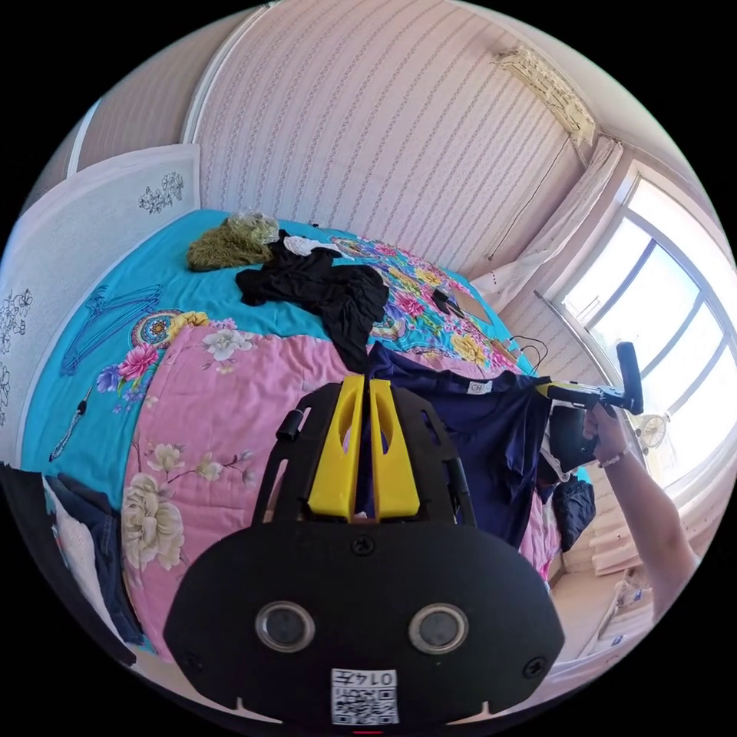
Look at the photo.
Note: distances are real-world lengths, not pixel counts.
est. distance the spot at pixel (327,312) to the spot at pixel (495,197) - 1806 millimetres
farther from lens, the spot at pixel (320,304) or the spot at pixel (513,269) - The spot at pixel (513,269)
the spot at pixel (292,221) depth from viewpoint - 1264 millimetres
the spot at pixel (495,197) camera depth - 1247 millimetres
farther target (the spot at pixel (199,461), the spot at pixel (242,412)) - The spot at pixel (242,412)
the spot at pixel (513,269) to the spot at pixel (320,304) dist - 1945 millimetres
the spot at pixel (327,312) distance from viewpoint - 696 millimetres
